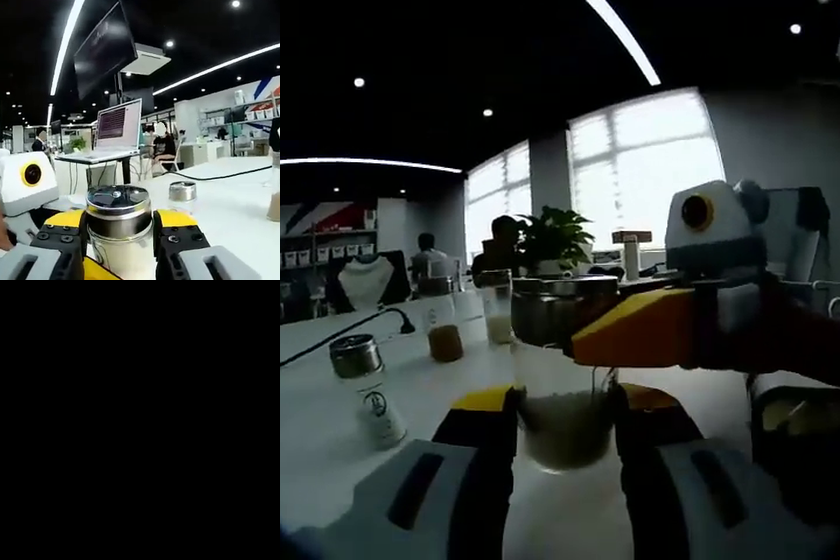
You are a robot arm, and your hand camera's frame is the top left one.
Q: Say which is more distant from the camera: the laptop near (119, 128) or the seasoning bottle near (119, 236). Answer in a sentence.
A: Looking at the laptop near (119, 128) and the seasoning bottle near (119, 236), the one further back is the laptop.
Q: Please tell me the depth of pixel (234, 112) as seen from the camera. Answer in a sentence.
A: The distance between the lens and pixel (234, 112) is 332.6 centimetres.
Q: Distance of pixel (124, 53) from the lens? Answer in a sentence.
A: Pixel (124, 53) is at a depth of 61.6 centimetres.
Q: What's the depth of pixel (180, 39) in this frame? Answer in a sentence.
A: From where the picture was taken, pixel (180, 39) is about 296.5 centimetres away.
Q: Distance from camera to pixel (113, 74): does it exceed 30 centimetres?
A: yes
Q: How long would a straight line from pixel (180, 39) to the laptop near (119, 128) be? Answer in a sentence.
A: The segment joining pixel (180, 39) and the laptop near (119, 128) has a length of 314.6 centimetres.
